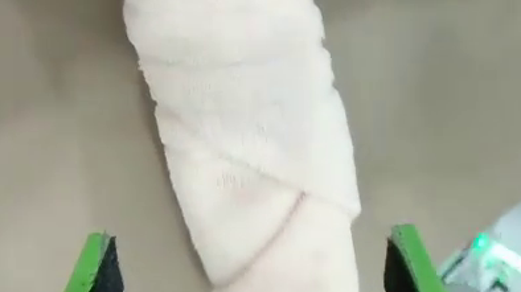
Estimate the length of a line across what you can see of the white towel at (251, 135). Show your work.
Real span ~ 7.7 cm
Edges: (166, 155), (344, 114)
Span in the image = sqrt((344 - 166)**2 + (155 - 114)**2) = 183 px
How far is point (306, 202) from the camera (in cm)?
19.6
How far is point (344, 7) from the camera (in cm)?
26.9
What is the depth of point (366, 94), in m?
0.290
